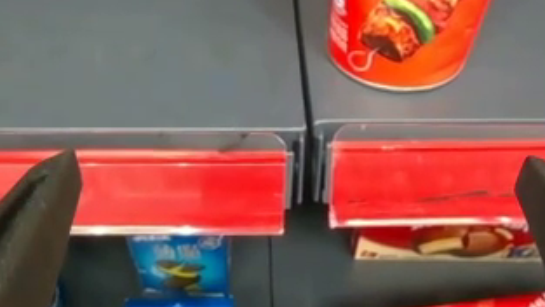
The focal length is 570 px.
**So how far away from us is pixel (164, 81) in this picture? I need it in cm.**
About 26.6 centimetres.

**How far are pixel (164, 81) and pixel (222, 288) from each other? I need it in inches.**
About 14.5 inches.

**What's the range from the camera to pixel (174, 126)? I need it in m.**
About 0.248 metres.

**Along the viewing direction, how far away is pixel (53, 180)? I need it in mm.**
About 107 millimetres.

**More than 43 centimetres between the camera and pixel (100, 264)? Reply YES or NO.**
YES.

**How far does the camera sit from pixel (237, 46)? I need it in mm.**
About 284 millimetres.

